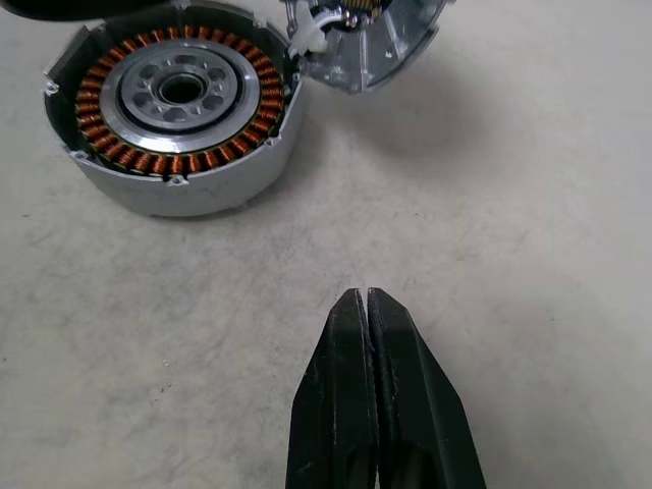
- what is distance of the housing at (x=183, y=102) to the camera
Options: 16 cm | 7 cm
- 16 cm
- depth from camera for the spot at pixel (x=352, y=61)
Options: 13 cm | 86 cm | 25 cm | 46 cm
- 13 cm
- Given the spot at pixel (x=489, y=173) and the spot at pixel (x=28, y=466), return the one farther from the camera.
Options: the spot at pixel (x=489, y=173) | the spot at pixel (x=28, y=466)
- the spot at pixel (x=489, y=173)
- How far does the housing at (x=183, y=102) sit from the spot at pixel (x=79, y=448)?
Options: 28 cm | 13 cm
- 13 cm
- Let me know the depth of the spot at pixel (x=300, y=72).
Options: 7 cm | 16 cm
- 16 cm
